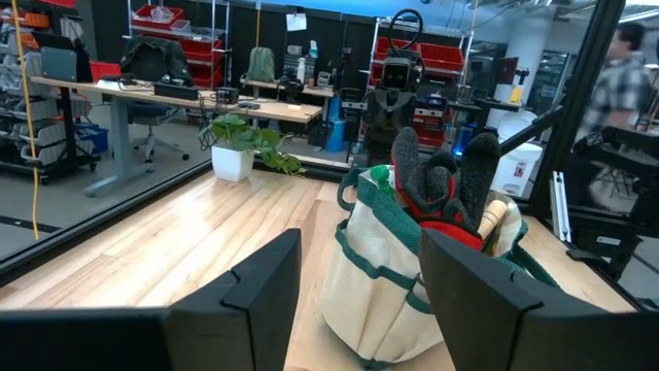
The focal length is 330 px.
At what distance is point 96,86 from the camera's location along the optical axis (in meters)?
2.181

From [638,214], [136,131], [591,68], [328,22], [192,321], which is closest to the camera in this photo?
[192,321]

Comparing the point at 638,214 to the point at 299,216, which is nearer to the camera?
the point at 299,216

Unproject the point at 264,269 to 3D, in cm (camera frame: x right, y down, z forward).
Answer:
(-1.5, 1.8, 7.5)

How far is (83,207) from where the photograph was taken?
226.6 centimetres

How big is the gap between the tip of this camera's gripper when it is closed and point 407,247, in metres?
0.145

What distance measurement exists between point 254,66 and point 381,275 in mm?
3862

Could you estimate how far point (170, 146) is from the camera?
11.219 feet

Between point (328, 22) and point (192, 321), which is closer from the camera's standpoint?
point (192, 321)

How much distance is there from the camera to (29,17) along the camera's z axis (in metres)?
2.181

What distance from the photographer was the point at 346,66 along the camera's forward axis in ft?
12.985

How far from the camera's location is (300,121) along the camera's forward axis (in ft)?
7.242

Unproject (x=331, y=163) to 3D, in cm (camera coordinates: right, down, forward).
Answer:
(-0.3, -6.3, 83.8)

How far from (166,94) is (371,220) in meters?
2.411

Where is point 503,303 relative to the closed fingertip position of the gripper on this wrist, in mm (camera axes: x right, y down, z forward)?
(22, 3, -47)

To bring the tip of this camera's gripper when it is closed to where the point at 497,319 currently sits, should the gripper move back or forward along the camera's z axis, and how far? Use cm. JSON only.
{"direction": "back", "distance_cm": 4.5}

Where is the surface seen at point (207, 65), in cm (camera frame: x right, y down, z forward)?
(-148.6, -146.4, 394.5)

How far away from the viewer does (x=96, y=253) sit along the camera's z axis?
1.316 ft

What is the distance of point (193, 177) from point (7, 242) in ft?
6.233

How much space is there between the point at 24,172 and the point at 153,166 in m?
0.911

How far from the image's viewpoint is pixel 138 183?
276.3 centimetres

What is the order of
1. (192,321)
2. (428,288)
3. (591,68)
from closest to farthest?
(192,321) < (428,288) < (591,68)

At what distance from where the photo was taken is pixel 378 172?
307mm

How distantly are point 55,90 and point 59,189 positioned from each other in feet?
2.396

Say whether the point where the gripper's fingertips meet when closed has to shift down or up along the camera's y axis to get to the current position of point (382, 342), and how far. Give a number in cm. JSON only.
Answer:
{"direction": "down", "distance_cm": 10.9}

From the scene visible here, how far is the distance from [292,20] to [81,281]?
4.048 metres

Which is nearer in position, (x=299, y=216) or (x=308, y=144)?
(x=299, y=216)
